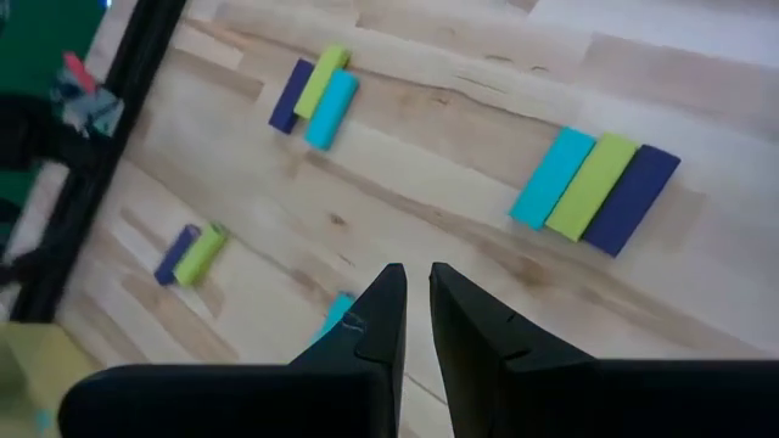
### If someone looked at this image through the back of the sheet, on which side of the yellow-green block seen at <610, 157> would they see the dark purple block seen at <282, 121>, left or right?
right

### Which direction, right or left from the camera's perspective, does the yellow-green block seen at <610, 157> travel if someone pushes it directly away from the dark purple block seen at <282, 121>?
right

